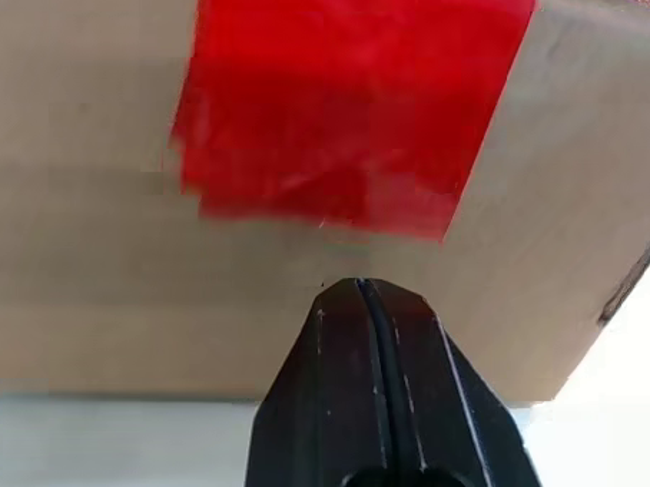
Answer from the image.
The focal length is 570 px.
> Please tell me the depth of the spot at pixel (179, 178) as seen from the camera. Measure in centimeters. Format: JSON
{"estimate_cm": 9.0}
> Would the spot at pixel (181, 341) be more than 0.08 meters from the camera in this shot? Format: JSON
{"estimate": true}
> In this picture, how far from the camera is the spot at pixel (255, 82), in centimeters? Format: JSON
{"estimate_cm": 8.3}
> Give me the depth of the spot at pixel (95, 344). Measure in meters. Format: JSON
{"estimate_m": 0.108}
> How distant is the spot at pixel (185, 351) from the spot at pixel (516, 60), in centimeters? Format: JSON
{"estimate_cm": 7.9}
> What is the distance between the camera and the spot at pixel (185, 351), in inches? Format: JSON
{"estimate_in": 4.4}
